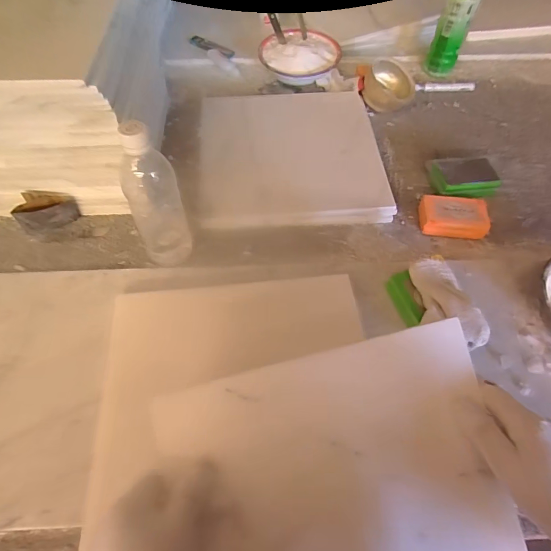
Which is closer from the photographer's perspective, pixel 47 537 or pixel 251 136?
pixel 47 537

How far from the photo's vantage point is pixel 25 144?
1.605 ft

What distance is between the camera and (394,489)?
13.69 inches

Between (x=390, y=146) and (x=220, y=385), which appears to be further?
(x=390, y=146)

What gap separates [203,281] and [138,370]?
14.8 centimetres

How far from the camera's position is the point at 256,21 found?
0.857m

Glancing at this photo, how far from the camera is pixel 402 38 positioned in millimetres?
841

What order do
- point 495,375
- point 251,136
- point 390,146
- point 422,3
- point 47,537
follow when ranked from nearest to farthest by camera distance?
1. point 47,537
2. point 495,375
3. point 251,136
4. point 390,146
5. point 422,3

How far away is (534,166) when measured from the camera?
2.085 ft

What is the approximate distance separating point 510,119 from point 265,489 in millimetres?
786

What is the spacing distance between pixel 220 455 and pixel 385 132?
641 mm

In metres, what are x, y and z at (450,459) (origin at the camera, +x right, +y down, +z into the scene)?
(0.161, 0.170, 0.343)

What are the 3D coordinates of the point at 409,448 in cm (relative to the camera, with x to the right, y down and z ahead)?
(12.8, 16.4, 35.4)

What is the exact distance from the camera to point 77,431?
411mm

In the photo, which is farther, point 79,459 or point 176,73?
point 176,73

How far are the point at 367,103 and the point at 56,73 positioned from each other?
527mm

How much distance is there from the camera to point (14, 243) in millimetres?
554

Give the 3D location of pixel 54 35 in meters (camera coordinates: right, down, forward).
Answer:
(-0.281, -0.306, 0.473)

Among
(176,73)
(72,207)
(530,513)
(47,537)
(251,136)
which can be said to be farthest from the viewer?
(176,73)

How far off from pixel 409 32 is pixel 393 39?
0.052m

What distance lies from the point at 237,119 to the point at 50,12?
0.940ft

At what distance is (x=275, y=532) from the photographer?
0.325 meters

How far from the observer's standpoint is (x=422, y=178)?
0.640 metres
